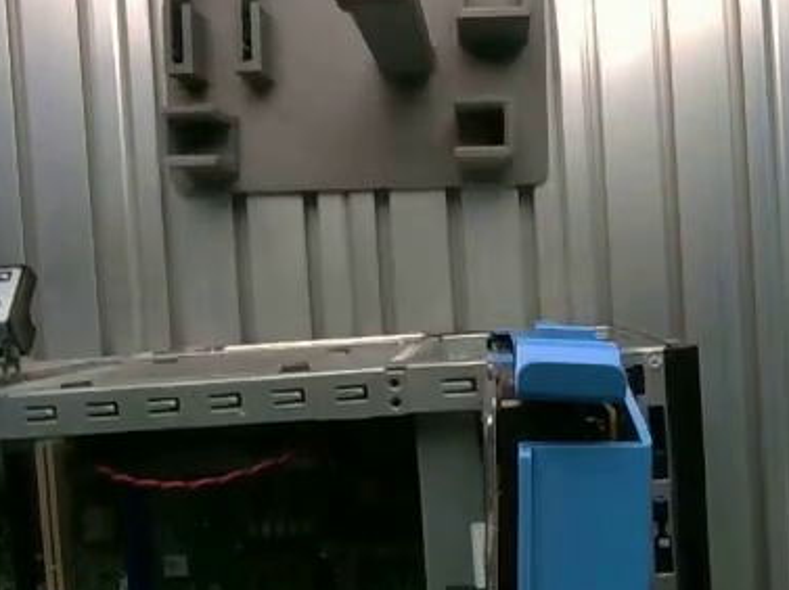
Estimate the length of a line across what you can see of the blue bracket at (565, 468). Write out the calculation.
Real size ≈ 1.9 cm
Endpoints: (518, 469), (649, 467)
Apparent size = √((649 - 518)² + (469 - 467)²) = 131 px
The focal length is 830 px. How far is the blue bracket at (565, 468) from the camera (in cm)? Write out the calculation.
Distance = focal length × real size / apparent size = 830 × 1.9 / 131 = 12.0 cm
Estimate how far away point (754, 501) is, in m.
0.46
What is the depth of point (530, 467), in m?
0.12
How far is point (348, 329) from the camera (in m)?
0.46
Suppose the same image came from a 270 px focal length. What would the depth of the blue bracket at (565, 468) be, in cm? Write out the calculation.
Distance = focal length × real size / apparent size = 270 × 1.9 / 131 = 3.9 cm
